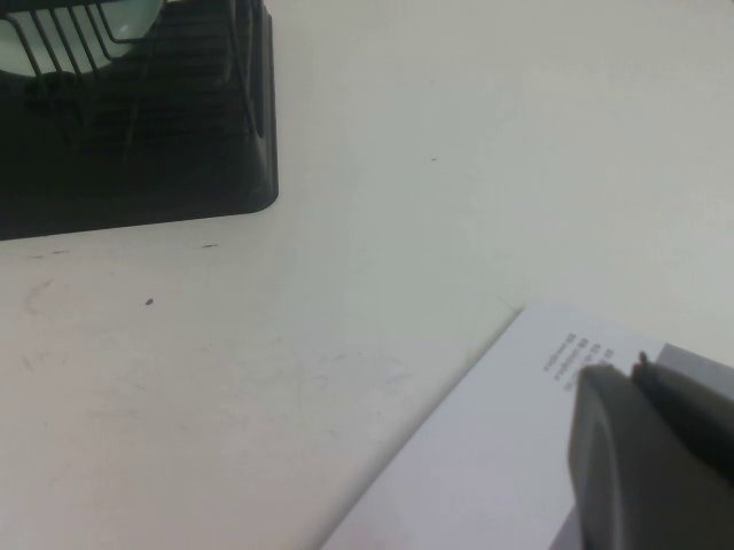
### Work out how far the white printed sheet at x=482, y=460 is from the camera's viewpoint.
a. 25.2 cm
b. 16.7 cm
a

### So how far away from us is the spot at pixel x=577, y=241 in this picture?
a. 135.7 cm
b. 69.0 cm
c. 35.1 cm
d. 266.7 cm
c

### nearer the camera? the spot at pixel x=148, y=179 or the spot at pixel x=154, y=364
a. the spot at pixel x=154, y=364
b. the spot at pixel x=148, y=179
a

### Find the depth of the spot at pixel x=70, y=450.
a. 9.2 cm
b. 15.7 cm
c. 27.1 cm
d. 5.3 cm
c

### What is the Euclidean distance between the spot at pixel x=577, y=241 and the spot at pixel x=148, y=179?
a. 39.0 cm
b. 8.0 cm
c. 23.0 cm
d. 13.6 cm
c

